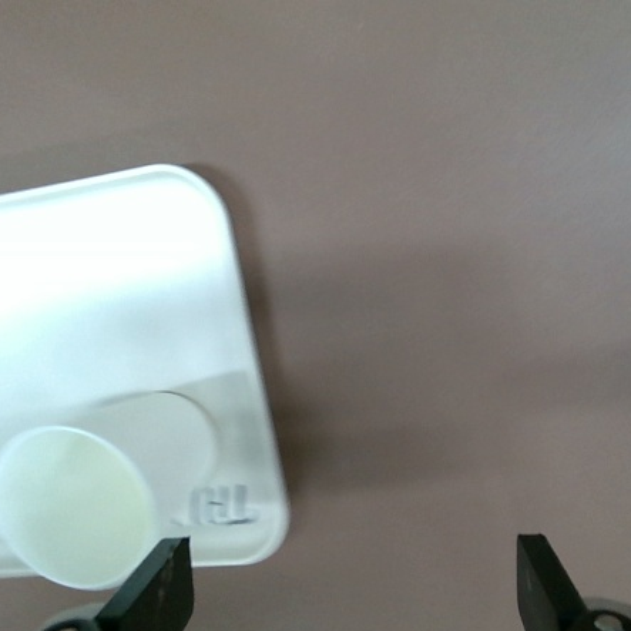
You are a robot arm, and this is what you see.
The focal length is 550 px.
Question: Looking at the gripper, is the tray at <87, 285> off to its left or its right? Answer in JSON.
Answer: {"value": "left"}

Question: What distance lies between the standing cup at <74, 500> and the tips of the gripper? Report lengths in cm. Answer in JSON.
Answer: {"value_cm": 15.2}

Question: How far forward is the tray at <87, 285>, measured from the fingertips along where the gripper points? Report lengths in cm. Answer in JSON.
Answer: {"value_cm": 14.4}

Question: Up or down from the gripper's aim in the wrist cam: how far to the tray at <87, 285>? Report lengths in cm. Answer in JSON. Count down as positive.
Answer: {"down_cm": -7.6}

